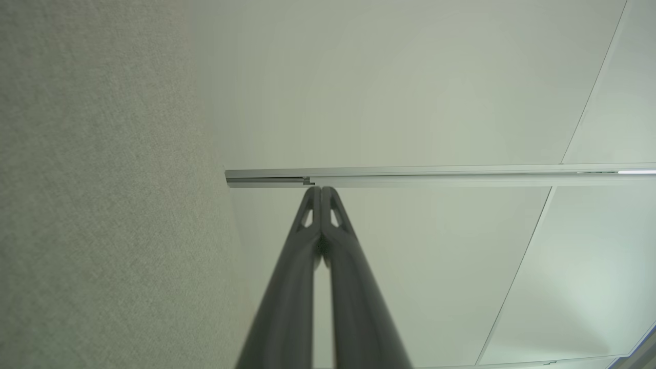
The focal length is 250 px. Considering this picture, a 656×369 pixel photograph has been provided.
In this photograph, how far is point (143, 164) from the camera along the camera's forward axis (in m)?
0.216

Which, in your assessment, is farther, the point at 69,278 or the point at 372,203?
the point at 372,203

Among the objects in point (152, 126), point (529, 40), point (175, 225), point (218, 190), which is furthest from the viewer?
point (529, 40)

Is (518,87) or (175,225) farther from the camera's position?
(518,87)

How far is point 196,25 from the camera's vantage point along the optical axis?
57.2 centimetres

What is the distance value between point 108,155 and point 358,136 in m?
0.572

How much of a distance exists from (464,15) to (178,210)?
0.682 m

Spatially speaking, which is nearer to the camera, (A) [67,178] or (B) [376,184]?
(A) [67,178]

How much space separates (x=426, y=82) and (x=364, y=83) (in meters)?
0.156

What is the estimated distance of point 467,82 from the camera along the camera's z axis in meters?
0.605

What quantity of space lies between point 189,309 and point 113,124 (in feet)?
0.683

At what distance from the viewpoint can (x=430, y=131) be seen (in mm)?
660

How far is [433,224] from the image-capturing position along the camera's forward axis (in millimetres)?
758

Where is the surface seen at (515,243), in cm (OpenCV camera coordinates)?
(60.0, 21.3, 78.3)

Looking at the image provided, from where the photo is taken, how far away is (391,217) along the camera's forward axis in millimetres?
753

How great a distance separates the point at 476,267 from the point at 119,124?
976mm

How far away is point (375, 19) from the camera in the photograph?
0.573 metres

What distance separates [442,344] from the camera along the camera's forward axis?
979 millimetres

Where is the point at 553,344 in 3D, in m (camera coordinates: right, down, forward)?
(0.910, 0.675, 0.950)

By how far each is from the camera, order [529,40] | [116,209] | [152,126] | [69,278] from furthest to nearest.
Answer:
[529,40]
[152,126]
[116,209]
[69,278]

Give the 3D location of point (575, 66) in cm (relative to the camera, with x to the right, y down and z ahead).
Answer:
(60.3, -26.8, 57.9)

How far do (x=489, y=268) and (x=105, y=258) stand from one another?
0.988 metres

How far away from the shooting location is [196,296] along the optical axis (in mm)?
291
